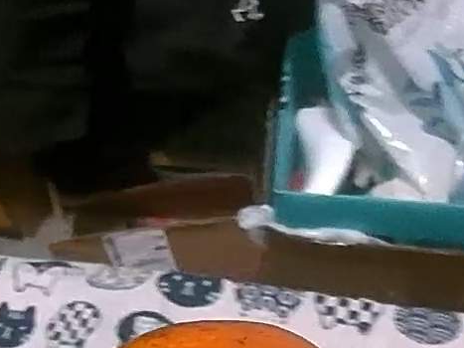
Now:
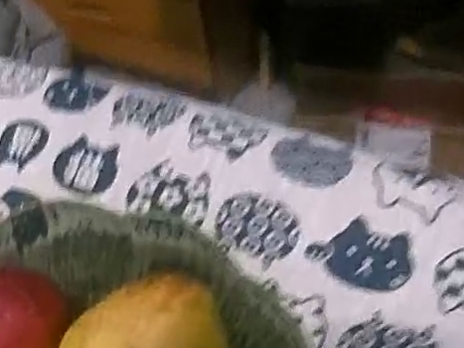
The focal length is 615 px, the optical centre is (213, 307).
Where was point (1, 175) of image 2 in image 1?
out of view
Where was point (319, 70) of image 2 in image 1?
[86, 196]
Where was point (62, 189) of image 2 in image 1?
out of view
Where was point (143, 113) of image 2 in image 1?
out of view
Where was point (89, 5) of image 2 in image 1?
out of view
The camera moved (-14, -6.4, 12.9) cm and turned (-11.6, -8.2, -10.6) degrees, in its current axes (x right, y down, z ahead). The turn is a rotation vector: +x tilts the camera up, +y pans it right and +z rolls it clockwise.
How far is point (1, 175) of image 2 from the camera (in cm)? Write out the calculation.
Same point in image 1: out of view, so can't triangulate
Estimated depth ~ 32.9 cm
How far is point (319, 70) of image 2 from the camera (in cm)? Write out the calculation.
Same point in image 1: (86, 196)
Lens distortion: too large to triangulate
Estimated depth ~ 69.1 cm
